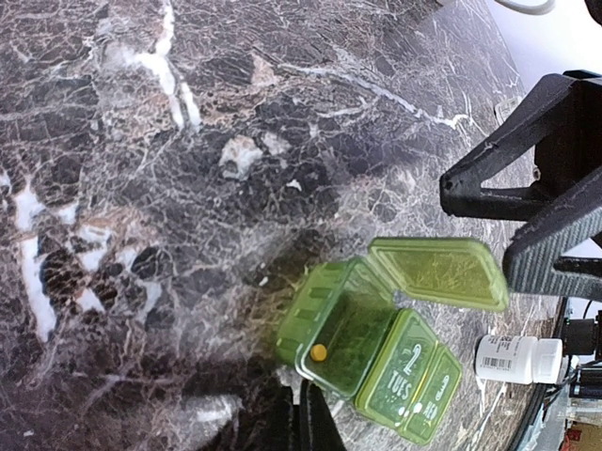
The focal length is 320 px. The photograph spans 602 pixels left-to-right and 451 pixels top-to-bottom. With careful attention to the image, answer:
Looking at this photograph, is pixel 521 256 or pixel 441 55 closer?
pixel 521 256

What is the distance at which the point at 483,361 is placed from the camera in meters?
0.18

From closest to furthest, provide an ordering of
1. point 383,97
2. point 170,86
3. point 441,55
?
point 170,86 < point 383,97 < point 441,55

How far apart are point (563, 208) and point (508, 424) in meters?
0.31

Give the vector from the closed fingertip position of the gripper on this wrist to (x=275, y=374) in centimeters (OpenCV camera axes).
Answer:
(-0.8, -0.6, 0.6)

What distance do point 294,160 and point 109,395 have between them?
96 mm

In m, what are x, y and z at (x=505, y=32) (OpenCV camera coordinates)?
(0.423, -0.387, 0.464)

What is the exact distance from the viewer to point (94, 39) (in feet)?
0.25

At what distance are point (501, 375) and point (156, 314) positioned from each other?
20.8 cm

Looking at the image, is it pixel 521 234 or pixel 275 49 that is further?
pixel 275 49

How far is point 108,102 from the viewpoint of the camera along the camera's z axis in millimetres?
78

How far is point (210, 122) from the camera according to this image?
0.10 metres

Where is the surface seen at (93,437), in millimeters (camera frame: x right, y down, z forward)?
(-54, 57, 63)

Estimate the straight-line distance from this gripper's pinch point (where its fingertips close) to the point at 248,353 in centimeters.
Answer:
2.2

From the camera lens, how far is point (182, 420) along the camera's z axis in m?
0.08

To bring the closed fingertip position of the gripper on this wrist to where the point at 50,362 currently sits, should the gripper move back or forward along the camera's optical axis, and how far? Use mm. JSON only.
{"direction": "back", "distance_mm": 31}

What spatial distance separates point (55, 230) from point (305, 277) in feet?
0.26

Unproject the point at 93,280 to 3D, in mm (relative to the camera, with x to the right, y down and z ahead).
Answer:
(-51, 14, 72)

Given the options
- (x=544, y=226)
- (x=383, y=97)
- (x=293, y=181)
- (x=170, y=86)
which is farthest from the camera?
(x=383, y=97)

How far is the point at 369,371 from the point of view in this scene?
0.09 metres

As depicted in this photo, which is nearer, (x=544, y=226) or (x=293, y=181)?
(x=544, y=226)

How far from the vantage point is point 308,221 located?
0.11m

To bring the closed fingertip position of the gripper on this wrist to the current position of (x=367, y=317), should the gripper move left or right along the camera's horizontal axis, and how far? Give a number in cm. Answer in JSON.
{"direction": "right", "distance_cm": 2.0}

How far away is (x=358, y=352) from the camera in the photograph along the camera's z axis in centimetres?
9.2

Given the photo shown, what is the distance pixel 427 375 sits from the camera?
0.343 ft

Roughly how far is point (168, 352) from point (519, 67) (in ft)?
2.33

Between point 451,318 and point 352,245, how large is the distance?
92mm
